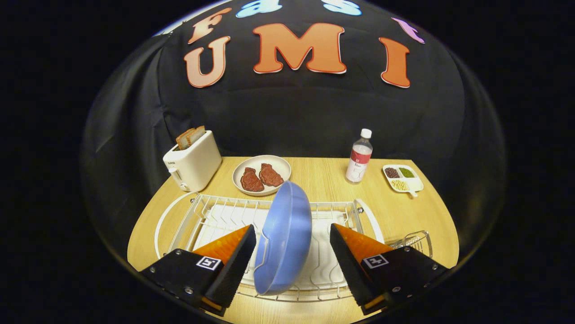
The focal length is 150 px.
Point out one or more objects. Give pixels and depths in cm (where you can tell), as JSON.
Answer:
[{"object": "table", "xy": [323, 175], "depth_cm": 49.0}, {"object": "cream toaster", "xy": [194, 161], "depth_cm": 38.1}, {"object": "white coated-wire dish rack", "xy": [215, 216]}, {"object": "clear bottle", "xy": [359, 157]}]

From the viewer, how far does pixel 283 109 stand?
54.7cm

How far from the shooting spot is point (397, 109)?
45.7cm

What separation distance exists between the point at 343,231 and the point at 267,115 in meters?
0.573

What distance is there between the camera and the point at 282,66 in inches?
16.71

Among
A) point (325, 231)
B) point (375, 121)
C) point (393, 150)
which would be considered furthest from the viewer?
point (393, 150)

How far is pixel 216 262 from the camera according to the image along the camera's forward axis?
0.065 metres

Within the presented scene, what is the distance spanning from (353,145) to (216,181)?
482 millimetres

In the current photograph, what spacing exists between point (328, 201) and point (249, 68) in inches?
24.42

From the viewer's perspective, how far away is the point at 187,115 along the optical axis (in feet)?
1.978

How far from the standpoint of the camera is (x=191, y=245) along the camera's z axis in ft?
0.836

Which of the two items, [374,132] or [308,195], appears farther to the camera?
[374,132]

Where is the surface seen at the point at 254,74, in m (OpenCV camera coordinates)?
(-0.149, -0.420, 0.454)

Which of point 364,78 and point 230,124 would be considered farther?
point 230,124

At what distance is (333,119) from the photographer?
0.546 m

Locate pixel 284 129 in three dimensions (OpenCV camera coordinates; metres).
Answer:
(-0.032, -0.187, 0.608)

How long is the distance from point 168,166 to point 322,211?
0.488m

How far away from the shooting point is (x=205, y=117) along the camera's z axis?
1.991 feet
